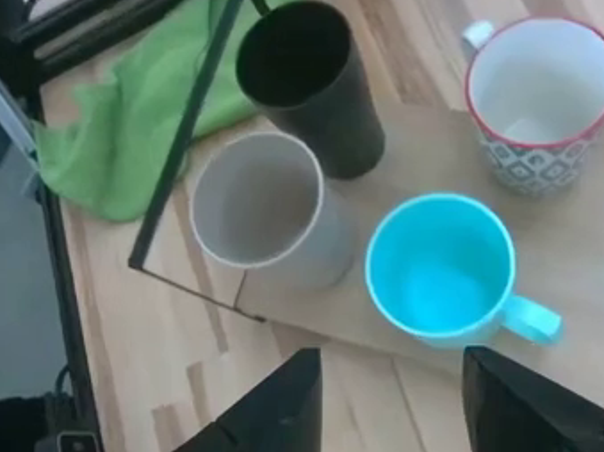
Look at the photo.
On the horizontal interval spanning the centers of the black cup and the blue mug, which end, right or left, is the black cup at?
left
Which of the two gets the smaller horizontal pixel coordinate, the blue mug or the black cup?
the black cup
